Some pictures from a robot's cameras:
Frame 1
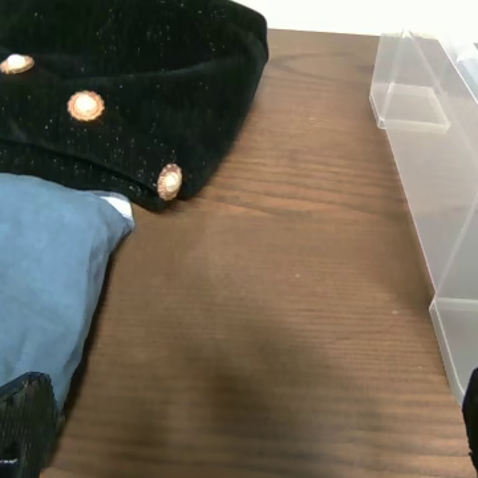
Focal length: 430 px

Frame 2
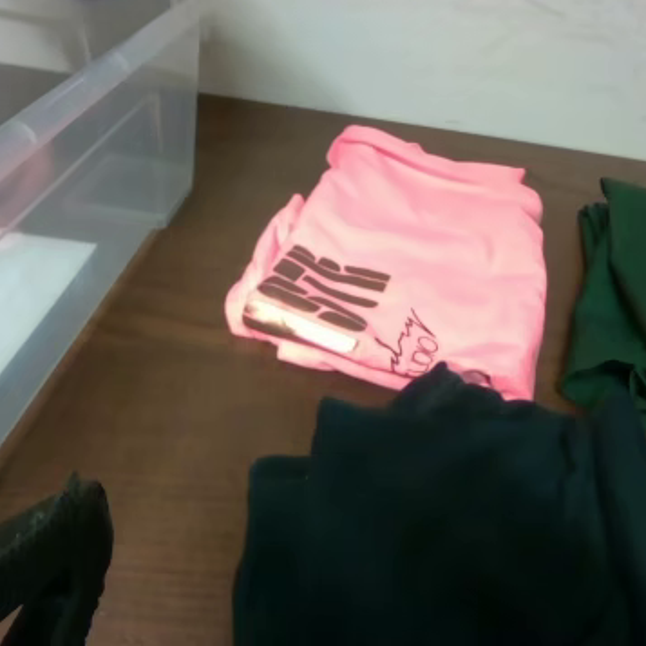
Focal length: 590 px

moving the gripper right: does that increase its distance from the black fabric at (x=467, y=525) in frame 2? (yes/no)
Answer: No
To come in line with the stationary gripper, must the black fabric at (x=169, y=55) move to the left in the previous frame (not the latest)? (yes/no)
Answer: No
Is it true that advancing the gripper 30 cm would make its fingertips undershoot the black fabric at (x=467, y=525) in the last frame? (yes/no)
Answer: No
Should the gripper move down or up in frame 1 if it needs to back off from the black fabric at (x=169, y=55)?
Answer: Down
